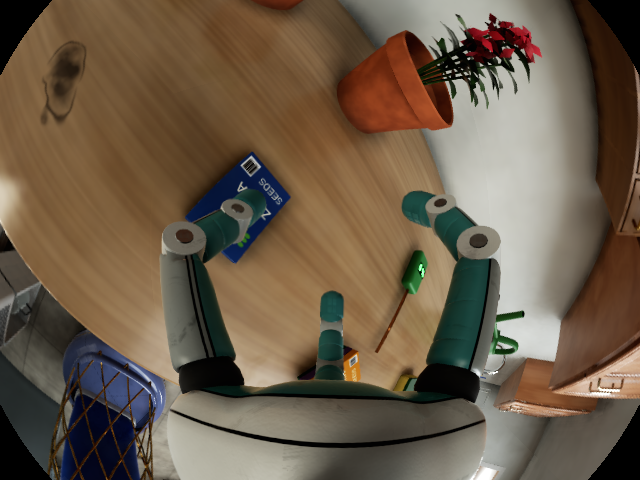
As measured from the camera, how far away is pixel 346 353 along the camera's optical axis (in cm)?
26.3

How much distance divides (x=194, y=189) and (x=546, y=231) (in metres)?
0.78

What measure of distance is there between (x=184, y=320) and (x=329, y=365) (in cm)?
10.0

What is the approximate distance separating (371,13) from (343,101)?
283 millimetres

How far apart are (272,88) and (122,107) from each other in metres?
0.16

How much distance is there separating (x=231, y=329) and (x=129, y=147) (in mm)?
190

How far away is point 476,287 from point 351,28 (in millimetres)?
482

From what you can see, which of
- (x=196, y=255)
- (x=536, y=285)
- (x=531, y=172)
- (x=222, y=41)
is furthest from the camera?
(x=536, y=285)

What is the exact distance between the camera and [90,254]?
10.2 centimetres

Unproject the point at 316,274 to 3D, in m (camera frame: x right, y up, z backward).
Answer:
(-0.004, -0.040, -0.249)

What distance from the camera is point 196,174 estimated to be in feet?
0.52

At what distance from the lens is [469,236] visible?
2.65 inches

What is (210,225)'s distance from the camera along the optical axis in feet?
0.26

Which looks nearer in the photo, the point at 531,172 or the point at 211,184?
the point at 211,184

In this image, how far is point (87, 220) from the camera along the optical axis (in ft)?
0.33

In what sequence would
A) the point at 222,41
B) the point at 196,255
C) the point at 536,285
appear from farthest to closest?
the point at 536,285 > the point at 222,41 > the point at 196,255

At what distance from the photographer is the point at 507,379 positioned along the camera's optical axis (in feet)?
4.51

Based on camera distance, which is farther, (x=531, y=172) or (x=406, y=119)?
(x=531, y=172)

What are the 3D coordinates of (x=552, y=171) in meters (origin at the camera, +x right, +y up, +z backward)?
(0.530, 0.156, -0.269)

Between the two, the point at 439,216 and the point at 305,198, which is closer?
the point at 439,216

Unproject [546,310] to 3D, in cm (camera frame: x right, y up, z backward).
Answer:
(99.2, -30.9, -53.6)

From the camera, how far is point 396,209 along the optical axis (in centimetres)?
35.5

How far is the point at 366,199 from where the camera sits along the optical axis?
11.86 inches
